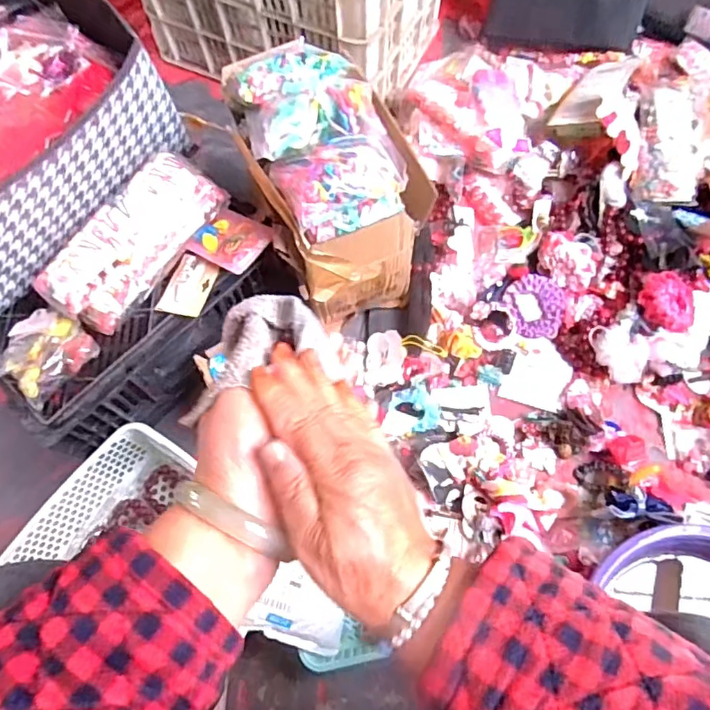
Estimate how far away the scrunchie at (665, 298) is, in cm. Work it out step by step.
Edge pixels: (670, 271), (670, 332)
Real size ≈ 9.1 cm
Size in the image = 332 - 271 = 61 px
Focal length ≈ 540 px
Depth = focal length · real size / size in the image = 540 · 9.1 / 61 = 80.6 cm
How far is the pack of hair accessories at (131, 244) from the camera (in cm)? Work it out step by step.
Edge pixels: (196, 167), (64, 315)
Real size ≈ 23.7 cm
Size in the image = √((196 - 64)² + (315 - 167)²) = 198 px
Depth = focal length · real size / size in the image = 540 · 23.7 / 198 = 64.6 cm
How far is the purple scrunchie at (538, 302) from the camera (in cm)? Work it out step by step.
Edge pixels: (533, 273), (533, 338)
Real size ≈ 10.2 cm
Size in the image = 338 - 273 = 65 px
Depth = focal length · real size / size in the image = 540 · 10.2 / 65 = 84.7 cm
